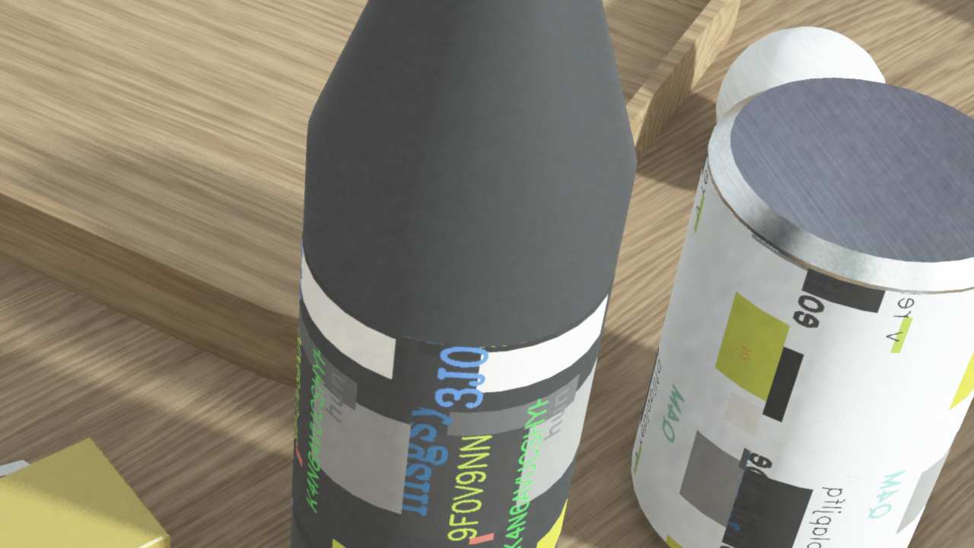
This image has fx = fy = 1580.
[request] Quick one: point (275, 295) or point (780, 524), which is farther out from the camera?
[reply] point (275, 295)
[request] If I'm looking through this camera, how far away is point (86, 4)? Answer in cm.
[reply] 55.2
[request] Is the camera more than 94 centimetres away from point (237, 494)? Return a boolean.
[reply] false
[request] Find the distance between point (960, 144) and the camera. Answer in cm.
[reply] 35.3
